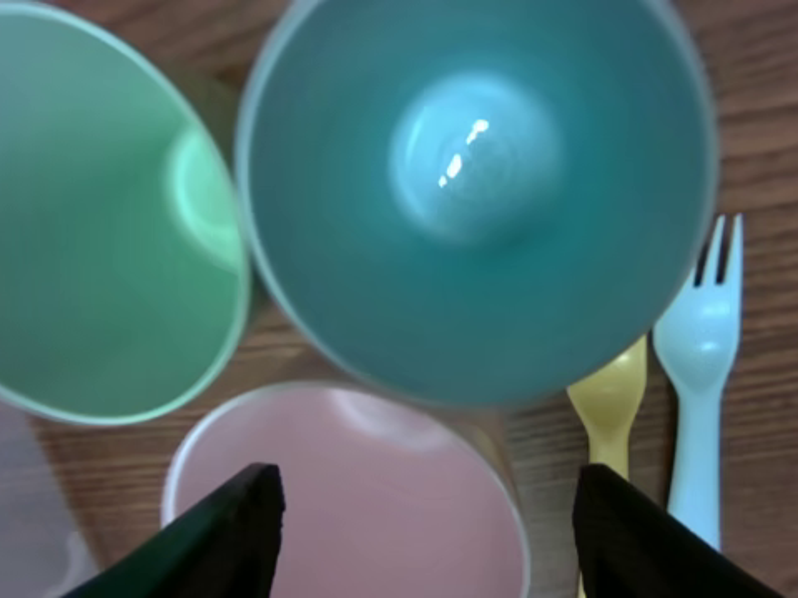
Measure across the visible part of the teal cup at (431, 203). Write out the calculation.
Real size ≈ 7.6 cm
Edges: (245, 203), (714, 203)
Size in pixels = 714 - 245 = 469 px
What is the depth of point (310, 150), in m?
0.11
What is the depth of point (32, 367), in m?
0.11
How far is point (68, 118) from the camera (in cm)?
12.4
